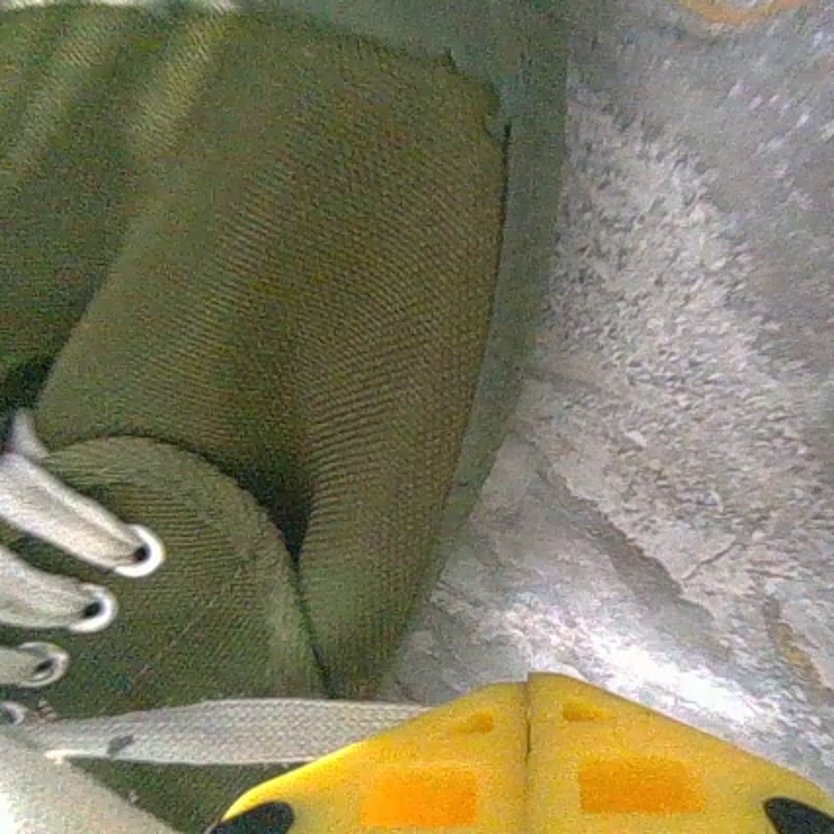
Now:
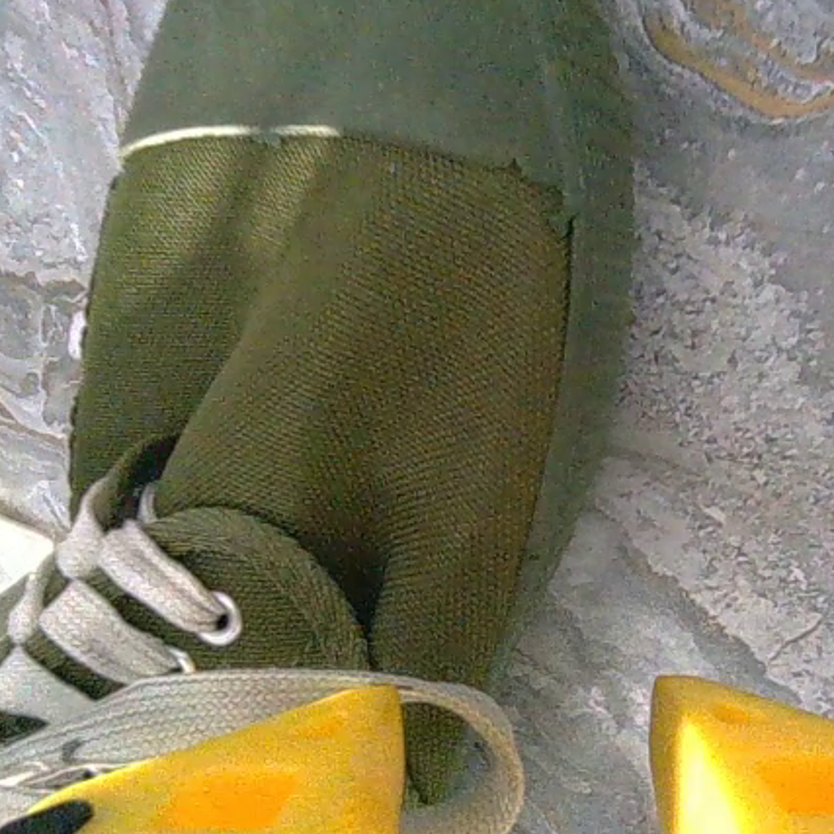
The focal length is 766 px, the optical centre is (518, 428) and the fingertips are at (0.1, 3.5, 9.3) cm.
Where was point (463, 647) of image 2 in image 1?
[389, 578]
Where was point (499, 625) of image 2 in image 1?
[424, 557]
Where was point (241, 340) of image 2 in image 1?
[130, 245]
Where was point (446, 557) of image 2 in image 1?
[372, 485]
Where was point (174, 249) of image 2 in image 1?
[40, 135]
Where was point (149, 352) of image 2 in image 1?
[13, 257]
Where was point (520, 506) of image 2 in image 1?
[450, 432]
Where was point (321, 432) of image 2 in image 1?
[235, 351]
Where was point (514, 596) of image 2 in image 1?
[441, 526]
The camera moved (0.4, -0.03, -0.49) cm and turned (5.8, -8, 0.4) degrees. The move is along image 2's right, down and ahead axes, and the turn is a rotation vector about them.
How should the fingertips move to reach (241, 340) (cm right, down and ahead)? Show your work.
In image 1: (130, 245)
Lens distortion: small, but the shift is too small to rely on once the turn is undone
Depth by eye ≈ 11.1 cm
Right of the camera = (x - centre x) * depth / focal length = (241 - 518) * 11.1 / 766 = -4.0 cm
Down from the camera = (y - centre y) * depth / focal length = (340 - 428) * 11.1 / 766 = -1.3 cm
From the fingertips = (right, down, depth) - fingertips = (-4.0, -1.3, 11.1) - (0.1, 3.5, 9.3) = (-4.1, -4.8, 1.8) cm
Between the fingers? no
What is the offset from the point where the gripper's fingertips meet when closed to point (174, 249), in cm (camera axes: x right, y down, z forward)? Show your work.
In image 1: (40, 135)
Lens distortion: small, but the shift is too small to rely on once the turn is undone
Depth by eye ≈ 11.9 cm
Right of the camera = (x - centre x) * depth / focal length = (174 - 518) * 11.9 / 766 = -5.3 cm
Down from the camera = (y - centre y) * depth / focal length = (249 - 428) * 11.9 / 766 = -2.8 cm
From the fingertips = (right, down, depth) - fingertips = (-5.3, -2.8, 11.9) - (0.1, 3.5, 9.3) = (-5.4, -6.3, 2.6) cm
Between the fingers? no
